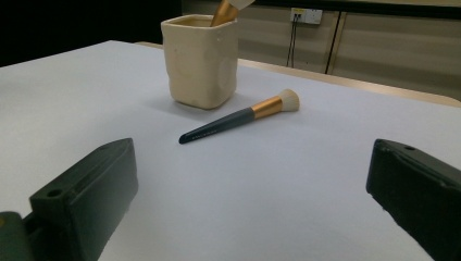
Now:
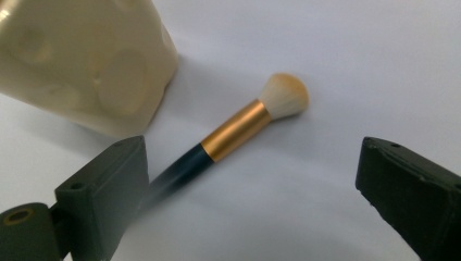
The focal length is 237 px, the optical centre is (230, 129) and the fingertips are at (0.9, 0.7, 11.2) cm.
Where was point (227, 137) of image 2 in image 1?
[264, 106]
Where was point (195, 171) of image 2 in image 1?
[243, 118]
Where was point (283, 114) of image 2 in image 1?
[287, 109]
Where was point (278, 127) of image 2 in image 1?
[286, 115]
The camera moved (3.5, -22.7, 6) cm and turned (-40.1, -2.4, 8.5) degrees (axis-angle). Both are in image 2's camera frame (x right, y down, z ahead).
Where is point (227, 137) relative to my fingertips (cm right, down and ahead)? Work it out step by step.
Match in image 1: (264, 106)
Lens distortion: small
Without the rotation = (264, 106) rotated by (40.1, 2.4, -8.5) degrees = (270, -124)
Parallax in y = -124 - 137 = -261 px
Pixels from centre = -124 - 129 = -253 px
Depth = (focal length * move down - pixels from centre * move ahead) / parallax = (237 * (-22.7) - (-253) * 6) / (-261) = (-5379.9 - (-1518)) / (-261) = -3861.9 / (-261) = 14.8 cm
Right of the camera = (x - centre x) * depth / focal length = (227 - 230) * 14.8 / 237 = -0.2 cm
Down from the camera = (y - centre y) * depth / focal length = (137 - 129) * 14.8 / 237 = 0.5 cm
From the fingertips = (right, down, depth) - fingertips = (-0.2, 0.5, 14.8) - (0.9, 0.7, 11.2) = (-1.1, -0.2, 3.6) cm
Between the fingers? no
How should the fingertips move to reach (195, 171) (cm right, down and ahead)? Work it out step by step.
Match in image 1: (243, 118)
Lens distortion: small
Without the rotation = (243, 118) rotated by (40.1, 2.4, -8.5) degrees = (242, -94)
Parallax in y = -94 - 171 = -265 px
Pixels from centre = -94 - 129 = -223 px
Depth = (focal length * move down - pixels from centre * move ahead) / parallax = (237 * (-22.7) - (-223) * 6) / (-265) = (-5379.9 - (-1338)) / (-265) = -4041.9 / (-265) = 15.3 cm
Right of the camera = (x - centre x) * depth / focal length = (195 - 230) * 15.3 / 237 = -2.3 cm
Down from the camera = (y - centre y) * depth / focal length = (171 - 129) * 15.3 / 237 = 2.7 cm
From the fingertips = (right, down, depth) - fingertips = (-2.3, 2.7, 15.3) - (0.9, 0.7, 11.2) = (-3.2, 2.0, 4.1) cm
Between the fingers? no
